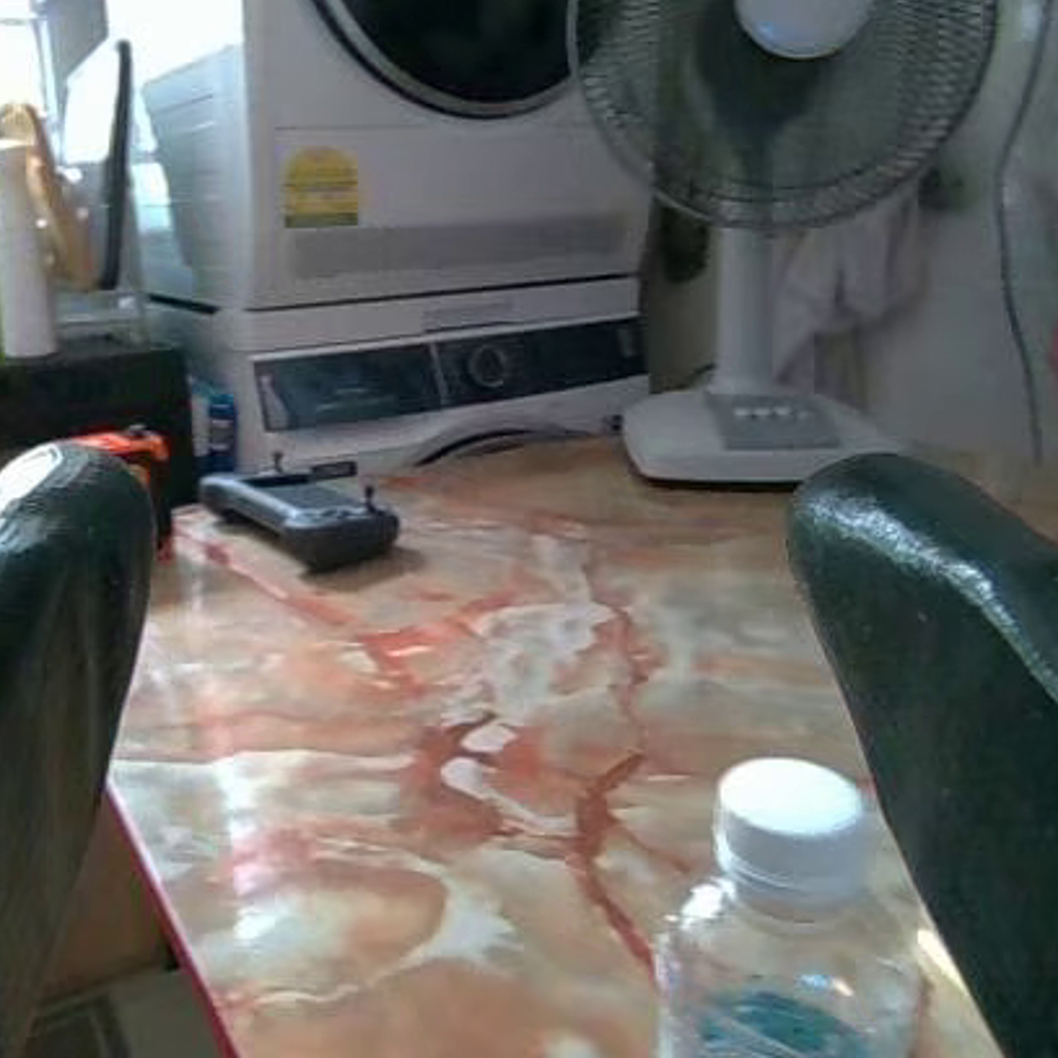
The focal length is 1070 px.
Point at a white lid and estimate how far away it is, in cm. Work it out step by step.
Position in the image: (794, 838)
Opposite edges: (714, 833), (867, 833)
Size in the image = 867 - 714 = 153 px
True size: about 3.2 cm
Depth = focal length * true size / size in the image = 1070 * 3.2 / 153 = 22.4 cm
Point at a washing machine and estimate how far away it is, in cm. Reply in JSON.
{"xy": [408, 382], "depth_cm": 123.2}
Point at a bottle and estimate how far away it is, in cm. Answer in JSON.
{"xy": [781, 960], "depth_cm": 23.1}
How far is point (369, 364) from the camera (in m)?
1.216
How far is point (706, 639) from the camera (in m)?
0.609
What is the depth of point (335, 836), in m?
0.440
